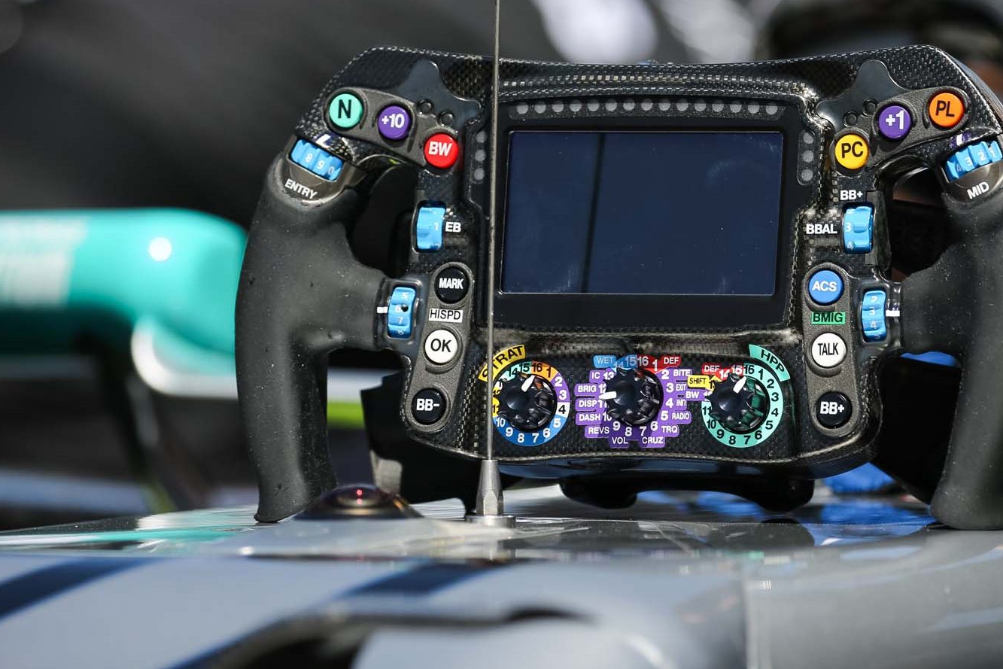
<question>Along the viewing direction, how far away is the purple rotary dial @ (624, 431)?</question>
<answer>34.3 in</answer>
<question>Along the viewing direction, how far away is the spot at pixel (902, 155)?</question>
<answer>33.9 in</answer>
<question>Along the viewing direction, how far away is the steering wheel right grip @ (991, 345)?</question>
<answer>32.8 in</answer>
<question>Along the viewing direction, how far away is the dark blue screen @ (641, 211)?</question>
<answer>34.6 in</answer>
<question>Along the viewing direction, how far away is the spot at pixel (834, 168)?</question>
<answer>34.4 in</answer>
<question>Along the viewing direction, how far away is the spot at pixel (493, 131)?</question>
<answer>35.1 in</answer>
